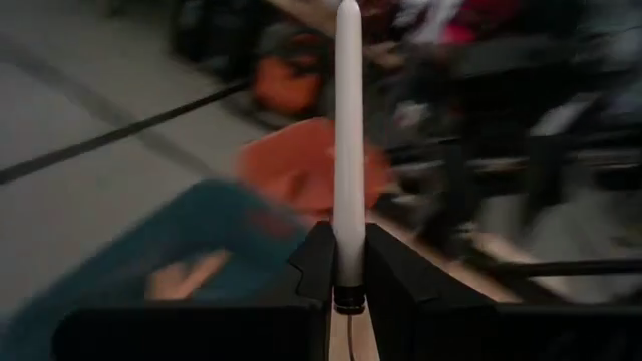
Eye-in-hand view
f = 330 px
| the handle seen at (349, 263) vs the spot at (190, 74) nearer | handle seen at (349, 263) |
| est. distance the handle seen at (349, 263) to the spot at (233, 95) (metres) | 2.76 |
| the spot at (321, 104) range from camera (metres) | 2.77 |
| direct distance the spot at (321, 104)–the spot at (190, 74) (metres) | 1.10 |
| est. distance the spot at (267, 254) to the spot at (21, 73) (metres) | 2.26 |
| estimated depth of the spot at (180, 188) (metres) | 1.65 |
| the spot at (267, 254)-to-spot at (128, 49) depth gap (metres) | 2.10 |
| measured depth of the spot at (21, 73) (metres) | 1.82 |
